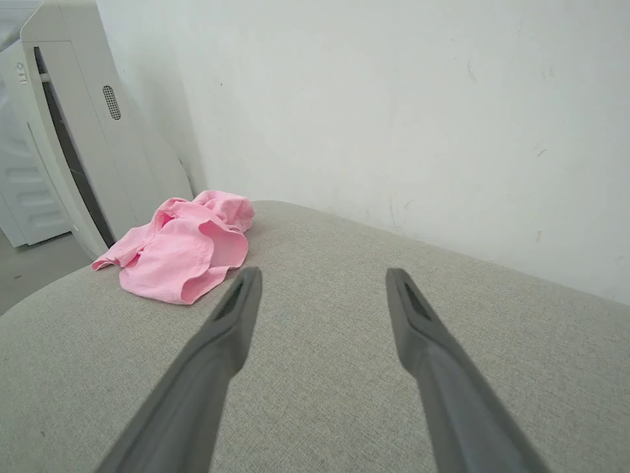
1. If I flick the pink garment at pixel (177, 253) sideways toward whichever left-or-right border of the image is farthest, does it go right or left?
right
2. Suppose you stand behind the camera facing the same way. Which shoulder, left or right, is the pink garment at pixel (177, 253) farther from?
right
